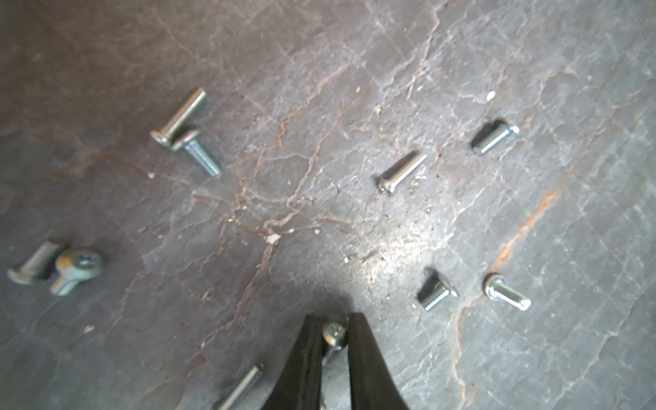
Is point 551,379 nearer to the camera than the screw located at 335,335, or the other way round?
screw located at 335,335
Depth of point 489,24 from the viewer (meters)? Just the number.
0.097
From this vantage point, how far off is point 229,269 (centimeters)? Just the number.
8.7
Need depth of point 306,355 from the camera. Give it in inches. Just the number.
2.8
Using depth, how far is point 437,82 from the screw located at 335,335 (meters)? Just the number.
0.106
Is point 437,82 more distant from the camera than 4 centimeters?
Yep
